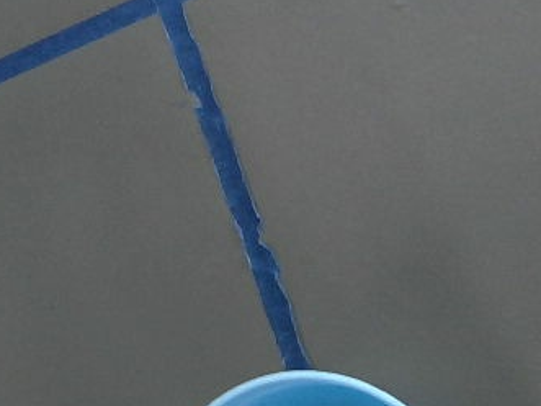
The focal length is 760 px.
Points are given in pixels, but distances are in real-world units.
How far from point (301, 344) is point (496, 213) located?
0.080 meters

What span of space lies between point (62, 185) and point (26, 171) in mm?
16

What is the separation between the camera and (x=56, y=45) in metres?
0.298

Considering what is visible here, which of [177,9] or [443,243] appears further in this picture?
[177,9]

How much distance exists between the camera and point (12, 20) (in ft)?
0.995

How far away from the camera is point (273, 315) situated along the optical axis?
267mm

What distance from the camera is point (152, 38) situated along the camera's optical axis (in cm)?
29.0

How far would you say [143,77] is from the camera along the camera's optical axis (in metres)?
0.289

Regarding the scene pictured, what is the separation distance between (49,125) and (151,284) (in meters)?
0.075

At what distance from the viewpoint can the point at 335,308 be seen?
0.264 metres

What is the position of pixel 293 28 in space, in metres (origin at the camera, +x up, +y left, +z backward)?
(0.065, -0.009, -0.281)

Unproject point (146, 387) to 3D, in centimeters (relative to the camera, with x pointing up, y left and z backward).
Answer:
(-6.6, 4.4, -27.3)

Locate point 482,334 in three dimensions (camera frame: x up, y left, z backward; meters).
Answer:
(-0.044, -0.071, -0.254)

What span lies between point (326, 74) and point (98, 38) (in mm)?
92

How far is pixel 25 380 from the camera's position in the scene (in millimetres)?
281

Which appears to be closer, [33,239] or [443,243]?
[443,243]

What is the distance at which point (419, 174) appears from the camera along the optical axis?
26.5 cm

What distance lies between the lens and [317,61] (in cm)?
27.7

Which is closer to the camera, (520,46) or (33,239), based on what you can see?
(520,46)

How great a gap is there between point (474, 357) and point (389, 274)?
0.039 meters

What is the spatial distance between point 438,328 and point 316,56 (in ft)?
0.348
